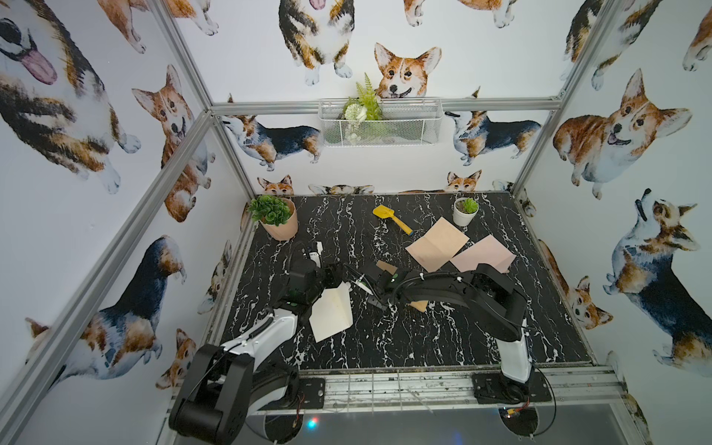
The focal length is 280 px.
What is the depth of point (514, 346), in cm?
54.2
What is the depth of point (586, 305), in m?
0.890
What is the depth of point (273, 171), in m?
1.170
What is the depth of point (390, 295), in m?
0.668
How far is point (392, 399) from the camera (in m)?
0.746
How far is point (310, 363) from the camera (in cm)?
81.1
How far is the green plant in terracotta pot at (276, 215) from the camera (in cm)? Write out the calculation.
Actual span ≈ 18.9 cm
Edges: (257, 196), (295, 234)
Span in the image = √((295 - 257)² + (234 - 196)²) = 54 px
Distance from the camera = focal length × actual span / span in the image = 280 × 18.9 / 54 = 98.0 cm
